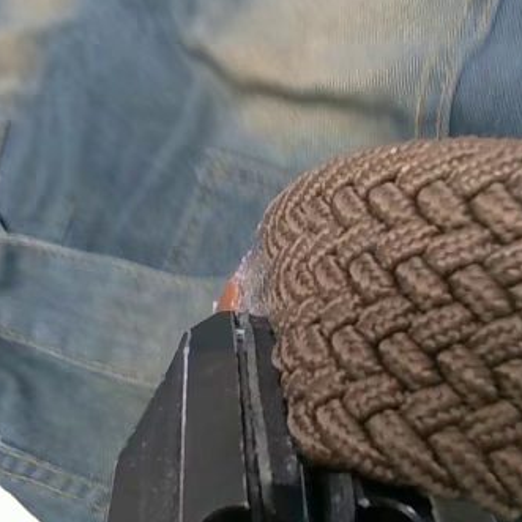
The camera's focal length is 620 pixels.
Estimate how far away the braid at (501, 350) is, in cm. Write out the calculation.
True size ≈ 3.9 cm
Opposite edges: (501, 139), (501, 516)
Size in the image = 516 - 139 = 377 px
Depth = focal length · true size / size in the image = 620 · 3.9 / 377 = 6.4 cm
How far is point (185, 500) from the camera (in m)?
0.06
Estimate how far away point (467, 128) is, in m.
0.20
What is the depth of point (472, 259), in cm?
6.0
